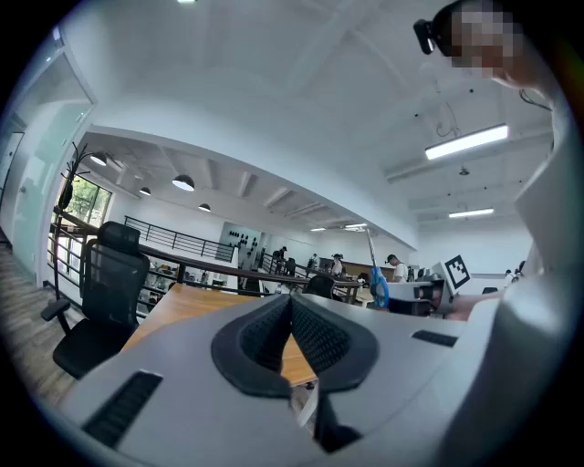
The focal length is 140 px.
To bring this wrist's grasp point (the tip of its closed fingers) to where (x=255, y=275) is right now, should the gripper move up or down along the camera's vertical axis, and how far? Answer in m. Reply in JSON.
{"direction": "down", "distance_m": 0.467}

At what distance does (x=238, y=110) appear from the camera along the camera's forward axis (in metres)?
1.488

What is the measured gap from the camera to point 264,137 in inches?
64.50

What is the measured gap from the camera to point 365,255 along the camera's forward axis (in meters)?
5.696

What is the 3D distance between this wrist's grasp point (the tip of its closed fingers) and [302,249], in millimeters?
7108

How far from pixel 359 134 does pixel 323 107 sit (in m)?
0.902

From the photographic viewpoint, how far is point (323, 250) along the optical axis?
725.7 cm

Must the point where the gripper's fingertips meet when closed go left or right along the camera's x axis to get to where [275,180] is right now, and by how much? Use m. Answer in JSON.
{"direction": "left", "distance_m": 0.220}

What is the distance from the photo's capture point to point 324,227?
666.9 cm

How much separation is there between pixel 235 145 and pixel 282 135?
0.741 m

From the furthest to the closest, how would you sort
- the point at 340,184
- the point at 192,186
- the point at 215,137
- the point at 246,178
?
the point at 246,178 → the point at 192,186 → the point at 340,184 → the point at 215,137

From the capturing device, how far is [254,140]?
156.0 cm

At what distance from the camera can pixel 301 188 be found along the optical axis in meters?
1.849

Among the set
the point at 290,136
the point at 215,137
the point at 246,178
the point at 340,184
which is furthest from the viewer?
the point at 246,178

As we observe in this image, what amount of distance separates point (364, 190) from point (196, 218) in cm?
709.8

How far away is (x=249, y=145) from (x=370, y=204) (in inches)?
97.66

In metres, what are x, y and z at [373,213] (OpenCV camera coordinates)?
(1.737, -0.327, 2.623)

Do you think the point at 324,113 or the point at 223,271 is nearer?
the point at 223,271

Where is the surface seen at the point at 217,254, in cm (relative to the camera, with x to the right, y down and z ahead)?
(-372.6, 125.6, 644.0)

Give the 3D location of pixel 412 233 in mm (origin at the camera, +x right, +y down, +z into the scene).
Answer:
(4244, 160, 3857)

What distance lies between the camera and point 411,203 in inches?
144.72

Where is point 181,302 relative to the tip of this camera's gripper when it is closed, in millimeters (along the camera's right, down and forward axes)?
(-794, 471, 648)

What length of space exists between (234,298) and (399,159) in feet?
13.010

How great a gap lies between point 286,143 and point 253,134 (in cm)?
49.9

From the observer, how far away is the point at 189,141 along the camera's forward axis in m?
1.173

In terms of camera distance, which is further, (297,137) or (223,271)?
(297,137)
